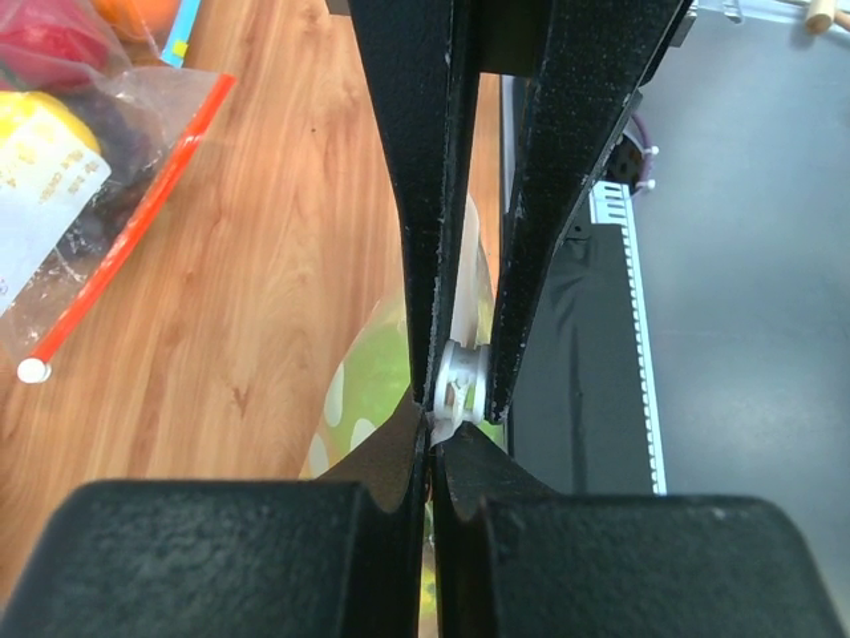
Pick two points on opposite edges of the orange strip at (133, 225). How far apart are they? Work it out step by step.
Physical size ~ 24.6 cm
Endpoints: (41, 361), (234, 79)
Apparent size = sqrt((234 - 41)**2 + (361 - 79)**2) = 342 px
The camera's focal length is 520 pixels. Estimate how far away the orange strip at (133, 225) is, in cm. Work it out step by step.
Distance = focal length * physical size / apparent size = 520 * 24.6 / 342 = 37.4 cm
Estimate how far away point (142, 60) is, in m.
0.430
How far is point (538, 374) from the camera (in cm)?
43.6
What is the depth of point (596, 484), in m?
0.410
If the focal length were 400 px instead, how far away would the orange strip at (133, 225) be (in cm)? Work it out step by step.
Distance = focal length * physical size / apparent size = 400 * 24.6 / 342 = 28.8 cm
